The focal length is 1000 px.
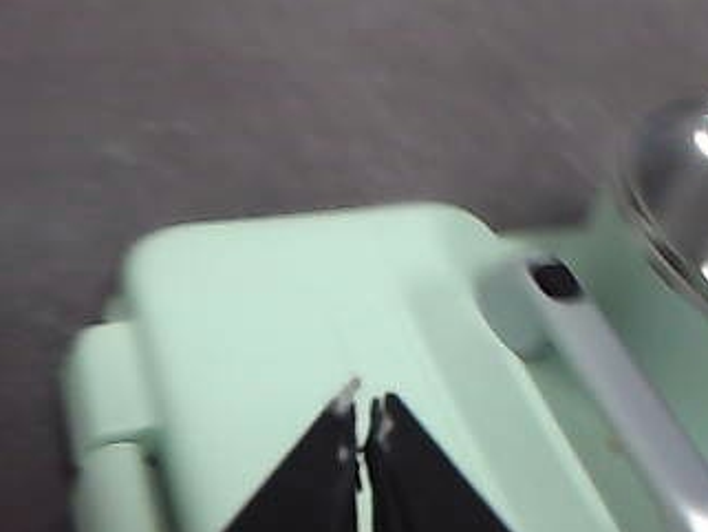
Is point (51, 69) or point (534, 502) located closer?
point (534, 502)

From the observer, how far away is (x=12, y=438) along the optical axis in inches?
16.50

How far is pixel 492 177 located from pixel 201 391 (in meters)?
0.319

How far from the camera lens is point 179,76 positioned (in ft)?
2.018

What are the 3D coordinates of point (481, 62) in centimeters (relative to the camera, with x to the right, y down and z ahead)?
(9.2, -14.7, 71.3)

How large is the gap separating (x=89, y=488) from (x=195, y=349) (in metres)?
0.058

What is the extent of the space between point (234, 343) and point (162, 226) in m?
0.172

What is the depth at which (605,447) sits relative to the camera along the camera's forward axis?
13.69 inches

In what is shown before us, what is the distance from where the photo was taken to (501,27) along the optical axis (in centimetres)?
75.5

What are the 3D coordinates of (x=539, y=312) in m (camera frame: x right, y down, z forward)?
(0.068, 0.017, 0.368)

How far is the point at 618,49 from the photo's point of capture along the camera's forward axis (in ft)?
2.545

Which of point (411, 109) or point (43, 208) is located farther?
point (411, 109)

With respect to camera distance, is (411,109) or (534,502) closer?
(534,502)

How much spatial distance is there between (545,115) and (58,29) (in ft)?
1.070

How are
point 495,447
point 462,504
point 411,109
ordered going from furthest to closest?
point 411,109 → point 495,447 → point 462,504

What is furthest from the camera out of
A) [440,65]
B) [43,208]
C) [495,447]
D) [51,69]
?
[440,65]

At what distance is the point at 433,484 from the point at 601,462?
0.881ft

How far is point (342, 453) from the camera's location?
0.104 metres

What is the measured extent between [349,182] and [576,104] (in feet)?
0.689

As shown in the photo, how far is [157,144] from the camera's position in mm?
567

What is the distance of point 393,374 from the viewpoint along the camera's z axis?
37.3 cm

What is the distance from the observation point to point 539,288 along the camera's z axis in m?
0.370

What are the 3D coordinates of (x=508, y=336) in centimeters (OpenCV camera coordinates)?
(6.0, 2.7, 39.1)
